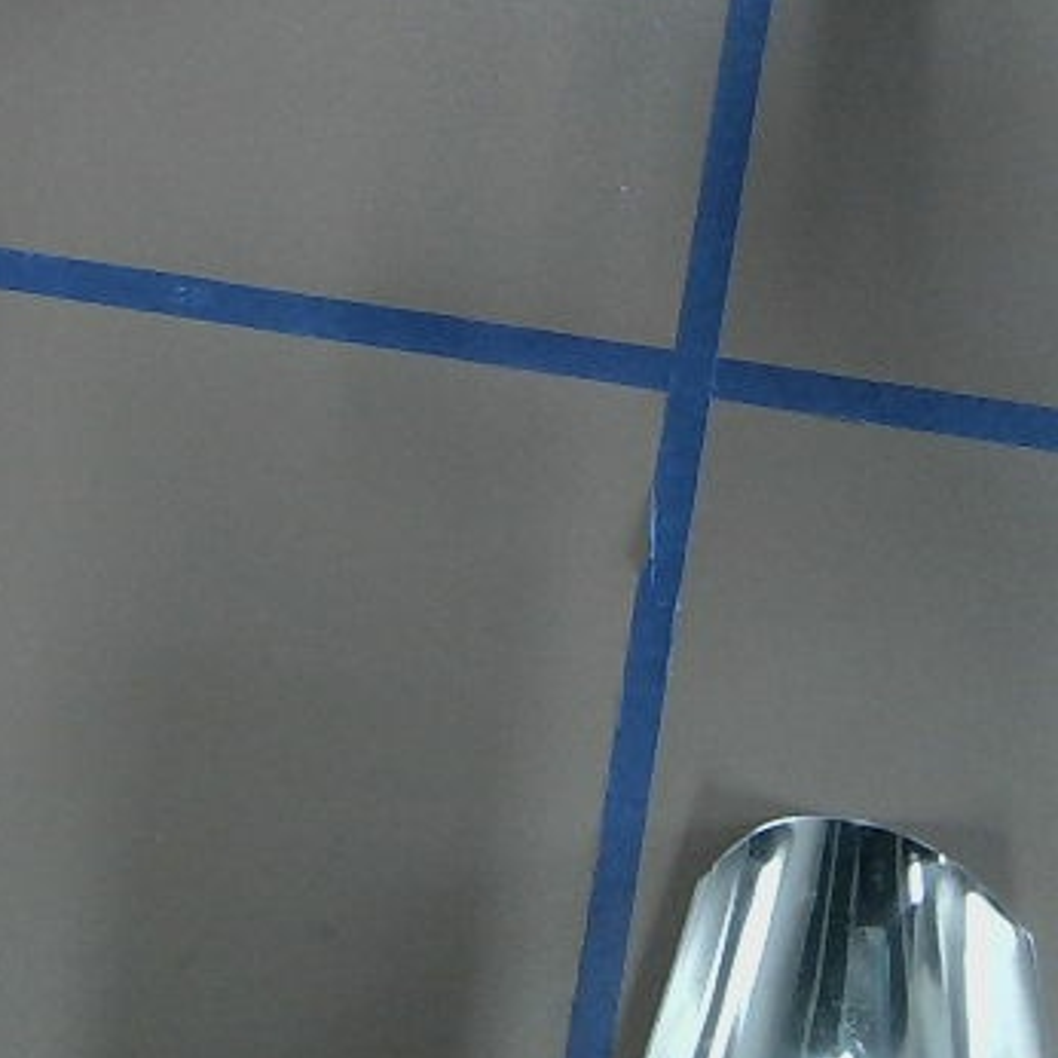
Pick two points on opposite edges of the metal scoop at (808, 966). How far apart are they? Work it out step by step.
True span ≈ 8.0 cm
Edges: (671, 966), (1035, 966)
Span in pixels = 1035 - 671 = 364 px
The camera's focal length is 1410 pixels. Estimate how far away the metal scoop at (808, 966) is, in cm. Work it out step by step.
Depth = focal length × true span / span in pixels = 1410 × 8.0 / 364 = 31.0 cm
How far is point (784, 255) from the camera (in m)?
0.34
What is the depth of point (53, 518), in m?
0.34
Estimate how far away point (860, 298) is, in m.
0.33
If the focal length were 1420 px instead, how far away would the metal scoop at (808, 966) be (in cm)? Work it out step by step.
Depth = focal length × true span / span in pixels = 1420 × 8.0 / 364 = 31.2 cm
